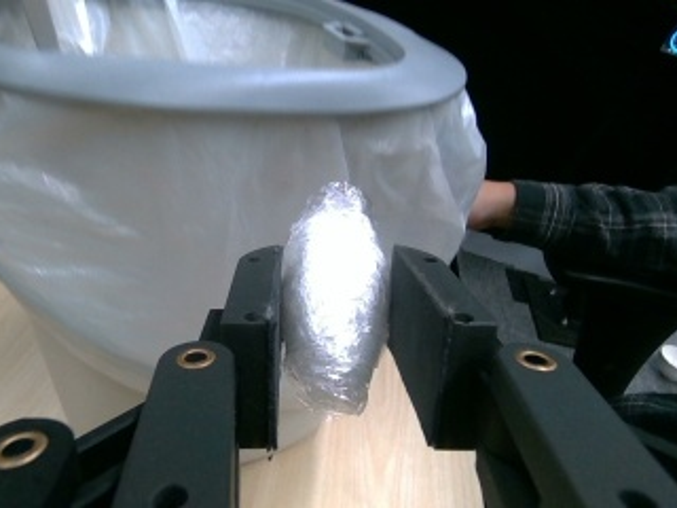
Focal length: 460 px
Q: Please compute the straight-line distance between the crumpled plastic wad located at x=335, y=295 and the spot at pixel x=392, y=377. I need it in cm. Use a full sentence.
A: The estimated distance from the spot at pixel x=392, y=377 to the crumpled plastic wad located at x=335, y=295 is 29.9 cm.
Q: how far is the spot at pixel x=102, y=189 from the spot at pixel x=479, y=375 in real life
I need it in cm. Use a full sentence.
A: The spot at pixel x=479, y=375 and the spot at pixel x=102, y=189 are 11.8 cm apart.
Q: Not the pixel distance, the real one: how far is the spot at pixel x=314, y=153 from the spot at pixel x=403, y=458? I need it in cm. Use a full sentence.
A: The direct distance between the spot at pixel x=314, y=153 and the spot at pixel x=403, y=458 works out to 25.0 cm.
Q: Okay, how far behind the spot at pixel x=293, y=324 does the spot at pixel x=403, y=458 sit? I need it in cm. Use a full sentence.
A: The front-to-back separation from the spot at pixel x=293, y=324 back to the spot at pixel x=403, y=458 is 22.8 cm.
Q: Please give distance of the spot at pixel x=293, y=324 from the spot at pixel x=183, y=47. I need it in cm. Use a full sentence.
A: The vector from the spot at pixel x=293, y=324 to the spot at pixel x=183, y=47 has a length of 23.7 cm.
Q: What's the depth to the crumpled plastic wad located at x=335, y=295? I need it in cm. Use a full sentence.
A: The distance from the camera to the crumpled plastic wad located at x=335, y=295 is 9.5 cm.
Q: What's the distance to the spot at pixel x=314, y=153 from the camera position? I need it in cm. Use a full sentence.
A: The z-distance from the camera to the spot at pixel x=314, y=153 is 15.1 cm.
